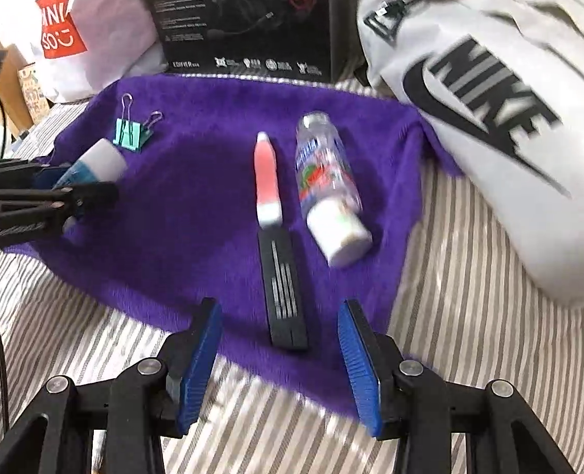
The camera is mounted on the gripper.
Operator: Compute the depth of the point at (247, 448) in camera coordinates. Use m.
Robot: Depth: 0.145m.
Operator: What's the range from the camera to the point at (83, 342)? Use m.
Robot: About 0.181m.
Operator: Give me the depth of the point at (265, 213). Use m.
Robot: It's about 0.205m away.
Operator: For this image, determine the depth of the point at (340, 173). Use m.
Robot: It's about 0.188m away.
